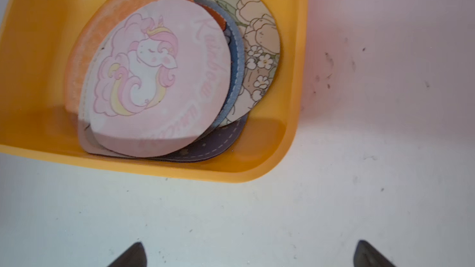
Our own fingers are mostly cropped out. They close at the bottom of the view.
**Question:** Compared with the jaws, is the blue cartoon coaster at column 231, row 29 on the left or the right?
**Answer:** I'm going with left.

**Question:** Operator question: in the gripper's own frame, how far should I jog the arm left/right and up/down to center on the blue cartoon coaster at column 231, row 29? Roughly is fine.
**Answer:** You'd move 3 centimetres to the left and 7 centimetres up.

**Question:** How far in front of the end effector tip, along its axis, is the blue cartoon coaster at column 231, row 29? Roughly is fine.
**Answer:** The blue cartoon coaster at column 231, row 29: 21 centimetres.

